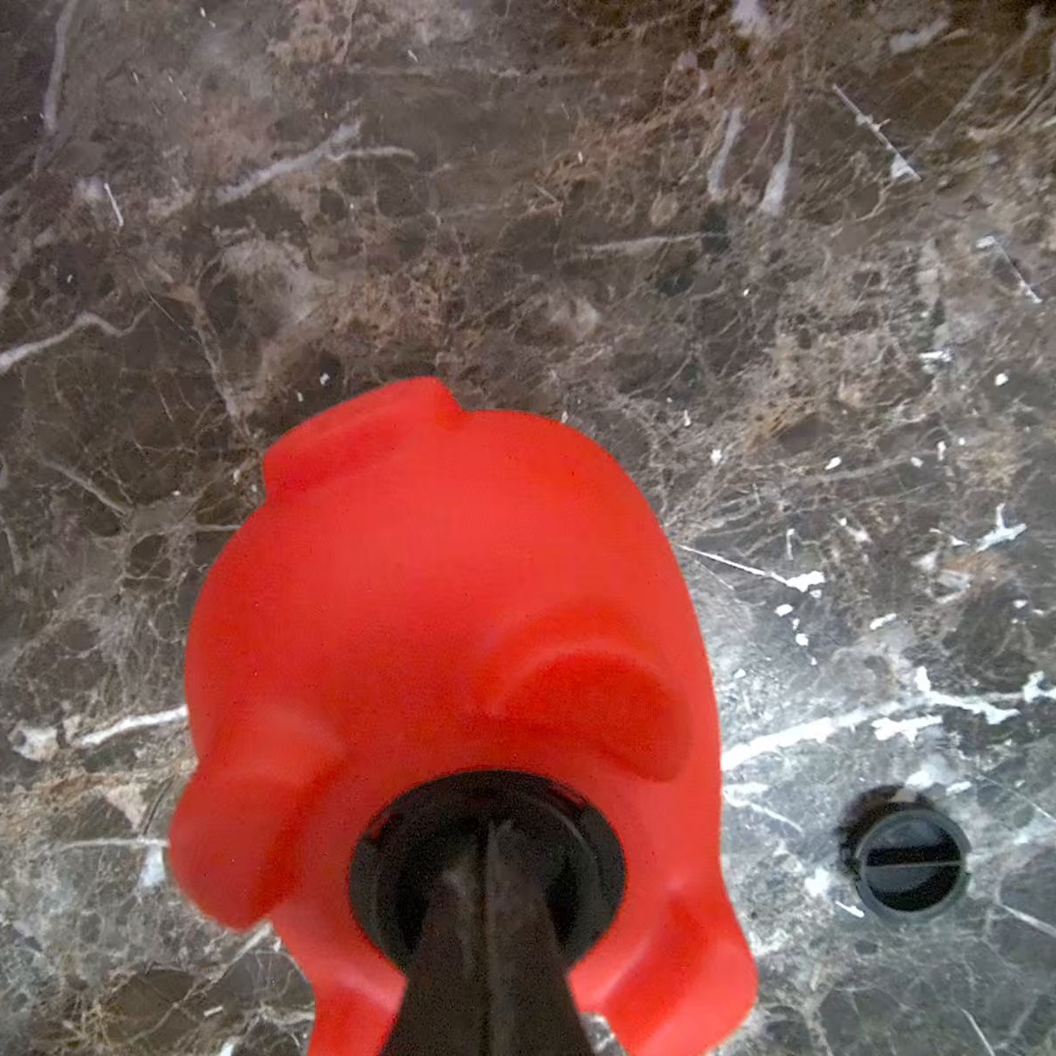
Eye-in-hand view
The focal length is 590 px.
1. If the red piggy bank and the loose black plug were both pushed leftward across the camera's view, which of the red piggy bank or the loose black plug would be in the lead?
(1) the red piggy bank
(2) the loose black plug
1
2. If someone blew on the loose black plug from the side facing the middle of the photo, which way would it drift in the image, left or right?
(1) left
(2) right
2
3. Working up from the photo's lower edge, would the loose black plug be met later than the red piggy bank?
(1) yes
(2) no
2
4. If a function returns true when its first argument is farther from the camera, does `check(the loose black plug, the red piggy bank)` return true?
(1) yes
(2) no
1
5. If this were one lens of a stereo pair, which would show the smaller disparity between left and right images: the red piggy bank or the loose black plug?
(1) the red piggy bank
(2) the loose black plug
2
